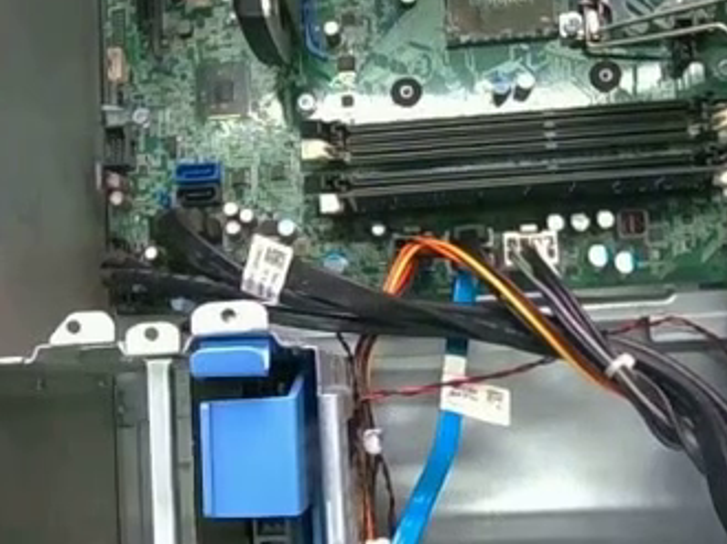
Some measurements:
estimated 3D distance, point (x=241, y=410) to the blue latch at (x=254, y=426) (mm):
5
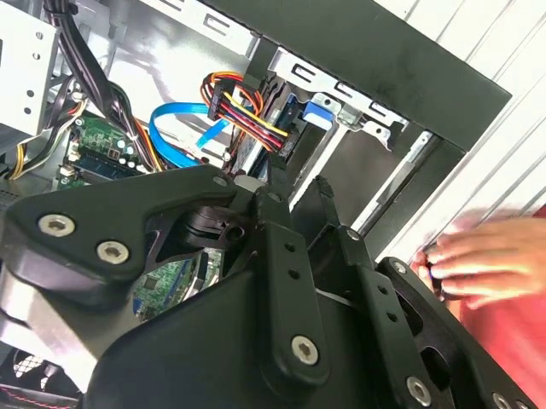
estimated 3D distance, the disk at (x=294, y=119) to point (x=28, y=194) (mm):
300
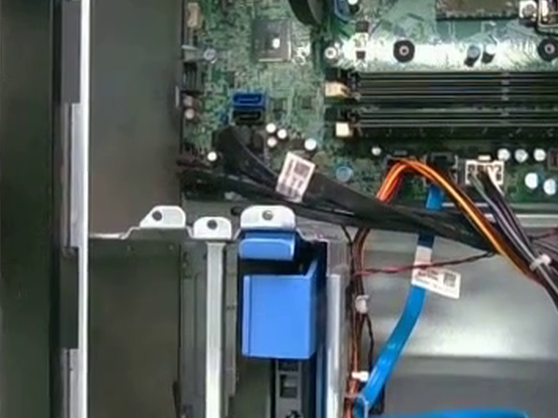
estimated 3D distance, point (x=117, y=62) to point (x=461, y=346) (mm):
228
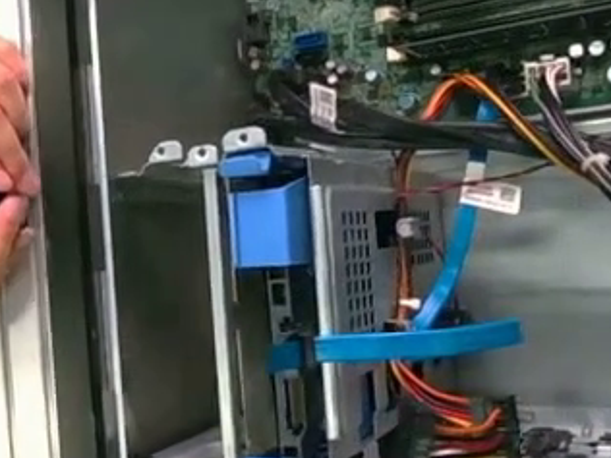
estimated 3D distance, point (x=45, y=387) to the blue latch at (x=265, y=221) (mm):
340
